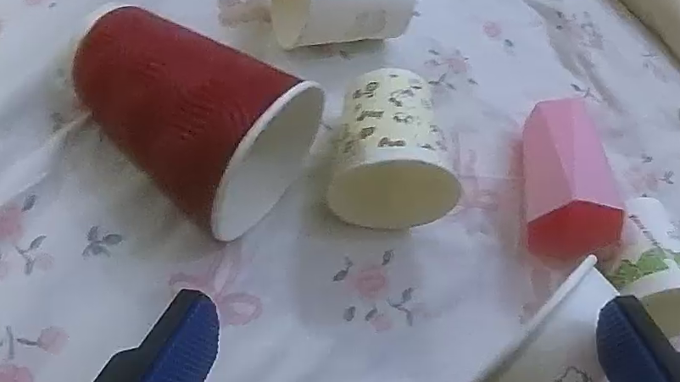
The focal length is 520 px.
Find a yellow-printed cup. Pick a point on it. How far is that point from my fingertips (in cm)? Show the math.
Where the fingertips would meet: at (405, 294), depth ≈ 13.1 cm
Yellow-printed cup: at (395, 178), depth ≈ 26.4 cm
Forward = object depth − fingertip depth = 26.4 − 13.1 = 13.3 cm
Right of the fingertips ≈ -0.5 cm
Down from the fingertips ≈ -2.5 cm
Total distance = √(forward² + right² + down²) = √(13.3² + (-0.5)² + (-2.5)²) = 13.5 cm
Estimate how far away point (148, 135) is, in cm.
21.8
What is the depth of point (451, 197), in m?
0.279
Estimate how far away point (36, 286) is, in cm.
19.4
